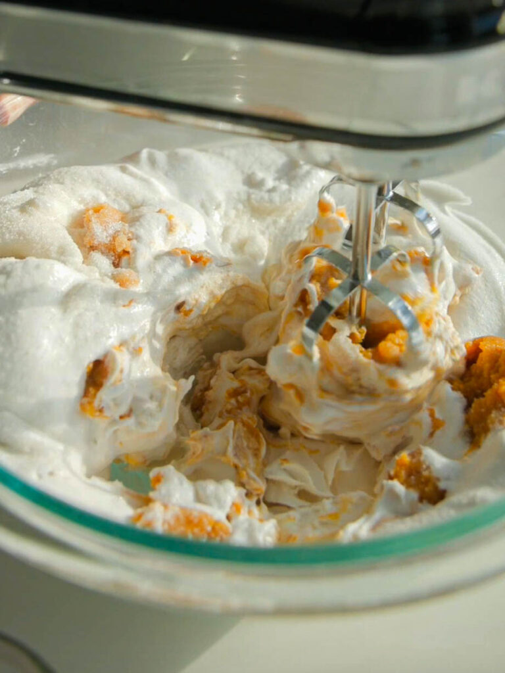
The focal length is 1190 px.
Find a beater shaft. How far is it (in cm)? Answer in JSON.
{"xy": [361, 247], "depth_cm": 53.3}
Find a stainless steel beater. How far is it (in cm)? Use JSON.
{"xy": [370, 261], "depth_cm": 55.7}
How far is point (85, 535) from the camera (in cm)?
50.6
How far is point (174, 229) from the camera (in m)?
0.65
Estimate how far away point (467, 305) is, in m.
0.66
